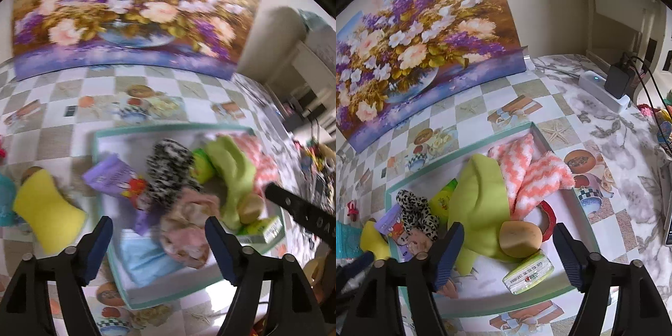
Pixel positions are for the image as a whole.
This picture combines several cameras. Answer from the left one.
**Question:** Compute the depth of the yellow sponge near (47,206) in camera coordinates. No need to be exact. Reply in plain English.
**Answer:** The yellow sponge near (47,206) lies at roughly 14 cm from the camera.

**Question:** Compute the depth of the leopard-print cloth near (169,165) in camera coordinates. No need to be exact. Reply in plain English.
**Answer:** The leopard-print cloth near (169,165) lies at roughly 17 cm from the camera.

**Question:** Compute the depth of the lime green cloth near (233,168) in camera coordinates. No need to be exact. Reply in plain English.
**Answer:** The lime green cloth near (233,168) lies at roughly 21 cm from the camera.

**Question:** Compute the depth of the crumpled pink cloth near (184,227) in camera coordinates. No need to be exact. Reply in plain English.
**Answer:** The crumpled pink cloth near (184,227) lies at roughly 15 cm from the camera.

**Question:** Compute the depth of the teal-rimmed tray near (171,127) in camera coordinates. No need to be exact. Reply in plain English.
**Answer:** The teal-rimmed tray near (171,127) lies at roughly 24 cm from the camera.

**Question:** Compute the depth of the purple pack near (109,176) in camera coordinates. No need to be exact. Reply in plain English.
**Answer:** The purple pack near (109,176) lies at roughly 17 cm from the camera.

